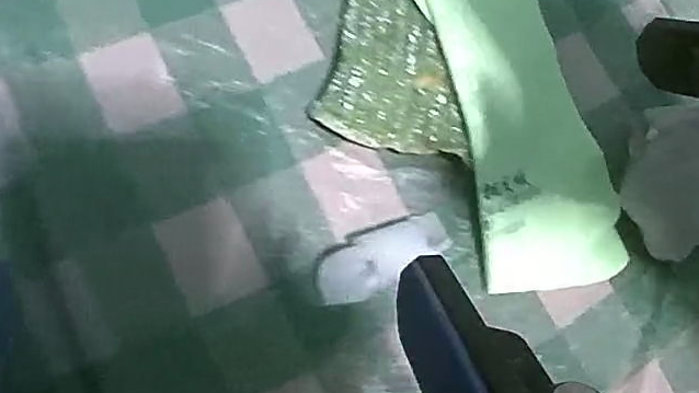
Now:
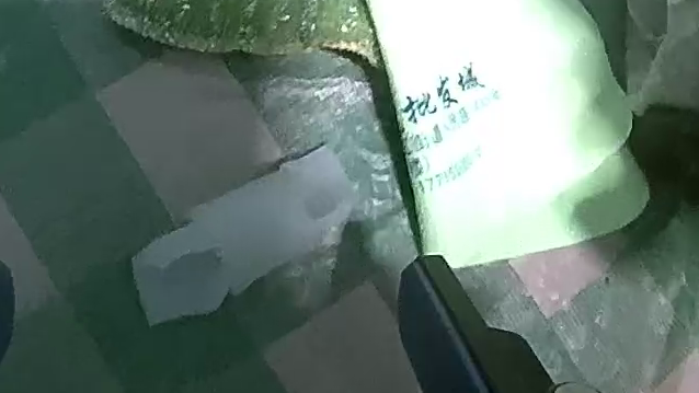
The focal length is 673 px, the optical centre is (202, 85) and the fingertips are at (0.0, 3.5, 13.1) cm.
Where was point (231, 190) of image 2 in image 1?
[376, 230]
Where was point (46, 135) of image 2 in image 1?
[268, 185]
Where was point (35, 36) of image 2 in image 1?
[264, 124]
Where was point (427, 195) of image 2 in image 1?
[490, 244]
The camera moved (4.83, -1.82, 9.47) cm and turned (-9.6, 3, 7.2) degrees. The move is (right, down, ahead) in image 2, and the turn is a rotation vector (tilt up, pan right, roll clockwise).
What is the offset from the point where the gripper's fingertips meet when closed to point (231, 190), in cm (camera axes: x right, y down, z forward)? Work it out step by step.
In image 1: (376, 230)
Lens distortion: too large to triangulate
Estimated depth ~ 14.9 cm
Right of the camera = (x - centre x) * depth / focal length = (231 - 202) * 14.9 / 673 = 0.6 cm
Down from the camera = (y - centre y) * depth / focal length = (190 - 85) * 14.9 / 673 = 2.3 cm
Offset = (right, down, depth) - fingertips = (0.6, 2.3, 14.9) - (0.0, 3.5, 13.1) = (0.6, -1.2, 1.8) cm
Would closing now pinch that exact spot? no
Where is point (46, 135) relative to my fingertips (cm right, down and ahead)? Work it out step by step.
In image 1: (268, 185)
Lens distortion: small
With the camera's turn undone = (268, 185) rotated by (9.6, -3, -7.2) degrees = (237, 65)
Disparity in x = 237 - 46 = 191 px
Pixels from centre = 237 - 202 = 35 px
Depth = (focal length * move right - pixels from centre * move ahead) / disparity = (673 * 4.83 - 35 * 9.47) / 191 = (3250.59 - 331.45) / 191 = 2919.14 / 191 = 15.3 cm
Right of the camera = (x - centre x) * depth / focal length = (46 - 202) * 15.3 / 673 = -3.5 cm
Down from the camera = (y - centre y) * depth / focal length = (135 - 85) * 15.3 / 673 = 1.1 cm
Offset = (right, down, depth) - fingertips = (-3.5, 1.1, 15.3) - (0.0, 3.5, 13.1) = (-3.5, -2.4, 2.2) cm
Would closing now pinch that exact spot? no
